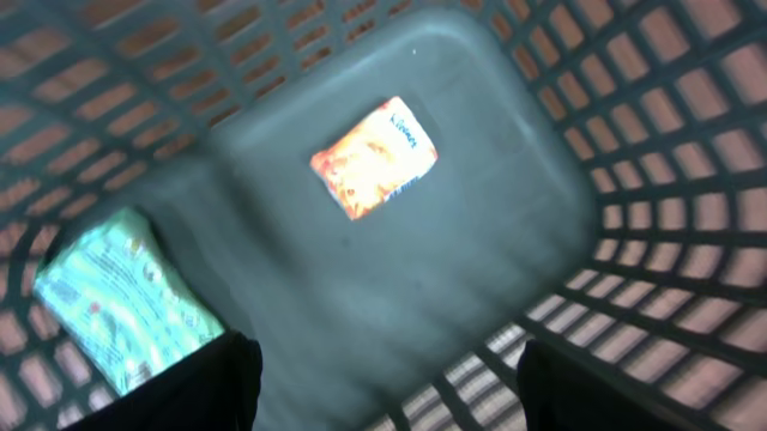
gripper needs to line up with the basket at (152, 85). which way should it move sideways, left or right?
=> left
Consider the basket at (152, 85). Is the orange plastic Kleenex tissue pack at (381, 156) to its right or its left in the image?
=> right
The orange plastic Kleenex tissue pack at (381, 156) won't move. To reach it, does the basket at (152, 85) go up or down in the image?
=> down
